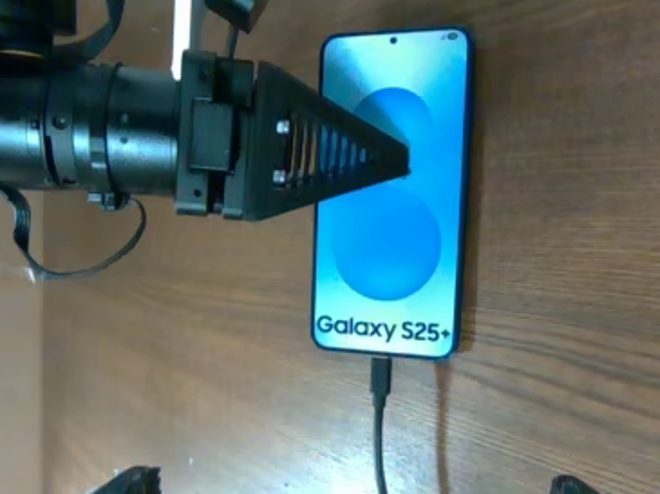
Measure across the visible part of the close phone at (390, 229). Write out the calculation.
Physical span ≈ 16.1 cm
Edge pixels: (385, 354), (398, 32)
Span in the image = sqrt((398 - 385)^2 + (354 - 32)^2) = 322 px
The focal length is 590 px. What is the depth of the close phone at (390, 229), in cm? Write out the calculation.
Distance from the camera = focal length * physical span / span in the image = 590 * 16.1 / 322 = 29.5 cm
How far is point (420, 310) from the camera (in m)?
0.291
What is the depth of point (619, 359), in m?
0.230
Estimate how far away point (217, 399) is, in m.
0.466
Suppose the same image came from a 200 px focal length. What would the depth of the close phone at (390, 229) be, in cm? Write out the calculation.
Distance from the camera = focal length * physical span / span in the image = 200 * 16.1 / 322 = 10.0 cm
